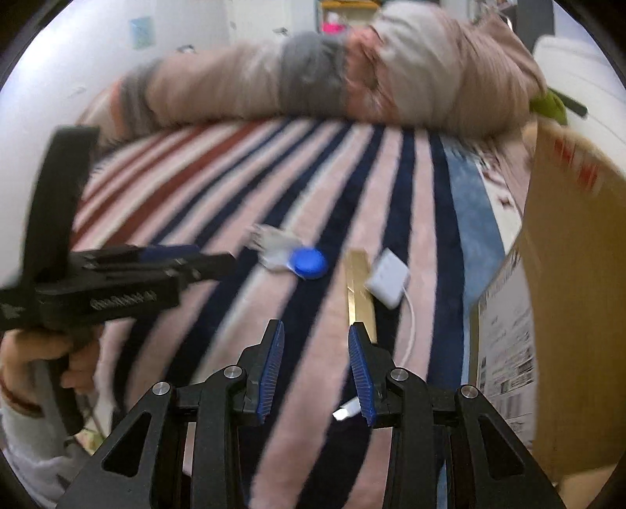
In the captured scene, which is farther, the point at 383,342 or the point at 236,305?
the point at 236,305

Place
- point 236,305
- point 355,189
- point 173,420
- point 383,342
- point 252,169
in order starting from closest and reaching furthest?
point 173,420, point 383,342, point 236,305, point 355,189, point 252,169

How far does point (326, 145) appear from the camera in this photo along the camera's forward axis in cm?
40.0

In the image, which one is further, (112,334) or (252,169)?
(252,169)

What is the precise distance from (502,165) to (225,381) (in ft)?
1.891

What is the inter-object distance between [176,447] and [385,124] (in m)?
0.603

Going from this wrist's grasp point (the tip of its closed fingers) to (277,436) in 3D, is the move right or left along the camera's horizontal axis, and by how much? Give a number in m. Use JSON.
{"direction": "left", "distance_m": 0.025}

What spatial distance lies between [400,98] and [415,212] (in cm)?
31.1

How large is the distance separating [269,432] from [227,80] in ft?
2.101

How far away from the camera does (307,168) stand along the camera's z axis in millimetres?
343

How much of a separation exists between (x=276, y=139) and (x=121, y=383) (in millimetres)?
466

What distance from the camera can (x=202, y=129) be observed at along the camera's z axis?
51.4 centimetres

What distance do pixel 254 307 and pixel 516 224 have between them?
0.362m

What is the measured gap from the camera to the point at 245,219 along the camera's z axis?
272 millimetres

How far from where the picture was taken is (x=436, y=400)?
0.064m

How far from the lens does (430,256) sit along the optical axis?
22.8cm

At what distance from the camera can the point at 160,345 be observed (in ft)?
0.583

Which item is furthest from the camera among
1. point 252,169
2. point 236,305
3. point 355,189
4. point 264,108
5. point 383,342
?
point 264,108

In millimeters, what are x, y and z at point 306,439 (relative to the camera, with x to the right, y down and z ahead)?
(-4, 117, 134)

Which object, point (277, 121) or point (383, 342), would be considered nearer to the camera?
point (383, 342)

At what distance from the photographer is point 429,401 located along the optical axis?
6.0 centimetres

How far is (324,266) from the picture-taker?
226mm

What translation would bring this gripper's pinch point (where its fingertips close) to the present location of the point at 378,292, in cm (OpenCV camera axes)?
(5.0, -1.7, 5.2)

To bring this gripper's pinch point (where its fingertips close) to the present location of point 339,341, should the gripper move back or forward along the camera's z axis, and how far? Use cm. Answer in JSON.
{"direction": "forward", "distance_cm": 5.2}

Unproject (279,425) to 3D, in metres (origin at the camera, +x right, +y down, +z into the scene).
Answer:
(-0.023, 0.110, 0.141)

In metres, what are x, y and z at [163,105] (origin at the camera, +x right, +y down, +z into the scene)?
(-0.417, -0.453, 0.464)

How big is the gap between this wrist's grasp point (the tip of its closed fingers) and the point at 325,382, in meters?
0.057
